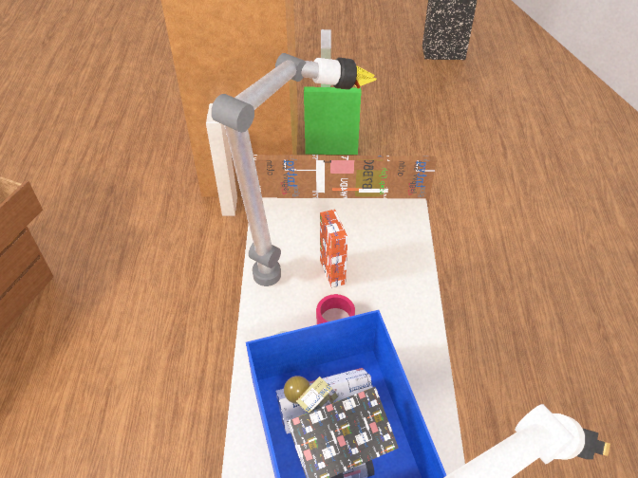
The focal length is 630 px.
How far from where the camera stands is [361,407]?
1.242 m

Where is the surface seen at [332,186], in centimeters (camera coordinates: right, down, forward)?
(4.0, -15.2, 183.0)

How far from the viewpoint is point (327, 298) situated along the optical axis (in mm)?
1573

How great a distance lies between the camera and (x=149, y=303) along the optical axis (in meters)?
2.609

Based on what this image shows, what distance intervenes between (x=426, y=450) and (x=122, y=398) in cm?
144.0

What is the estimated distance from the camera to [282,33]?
2345mm

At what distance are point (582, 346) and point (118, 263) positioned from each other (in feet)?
6.389

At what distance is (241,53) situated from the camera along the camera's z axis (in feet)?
7.915

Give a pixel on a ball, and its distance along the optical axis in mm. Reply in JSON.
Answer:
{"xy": [295, 388], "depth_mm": 1292}

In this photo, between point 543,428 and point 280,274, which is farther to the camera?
point 280,274

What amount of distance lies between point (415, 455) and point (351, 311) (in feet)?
1.228

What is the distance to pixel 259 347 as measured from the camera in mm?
1374

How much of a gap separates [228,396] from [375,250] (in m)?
0.946

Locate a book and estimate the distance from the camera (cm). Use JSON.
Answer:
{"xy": [342, 434], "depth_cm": 121.9}

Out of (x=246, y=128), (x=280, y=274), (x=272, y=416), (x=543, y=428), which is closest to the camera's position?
(x=543, y=428)

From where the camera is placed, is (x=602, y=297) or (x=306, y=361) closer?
(x=306, y=361)

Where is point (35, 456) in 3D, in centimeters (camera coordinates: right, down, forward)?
(-95.8, 73.8, 220.2)

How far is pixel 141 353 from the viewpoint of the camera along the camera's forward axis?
245.9 centimetres

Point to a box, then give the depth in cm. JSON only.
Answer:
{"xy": [333, 248], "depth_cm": 153.0}

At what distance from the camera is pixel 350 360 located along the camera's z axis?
1.508 metres
